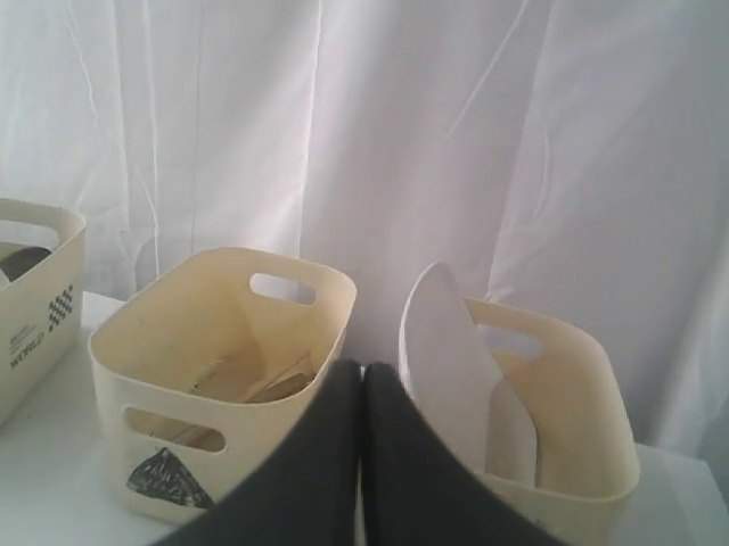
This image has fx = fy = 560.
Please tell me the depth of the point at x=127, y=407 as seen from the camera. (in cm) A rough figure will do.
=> 42 centimetres.
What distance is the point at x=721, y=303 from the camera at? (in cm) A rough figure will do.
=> Roughly 64 centimetres.
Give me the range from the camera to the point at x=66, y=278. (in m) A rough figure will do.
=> Close to 0.62 metres.
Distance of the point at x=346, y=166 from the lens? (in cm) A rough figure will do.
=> 68 centimetres.
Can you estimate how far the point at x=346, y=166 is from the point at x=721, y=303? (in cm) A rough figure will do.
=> About 46 centimetres apart.
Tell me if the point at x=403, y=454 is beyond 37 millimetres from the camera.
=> yes
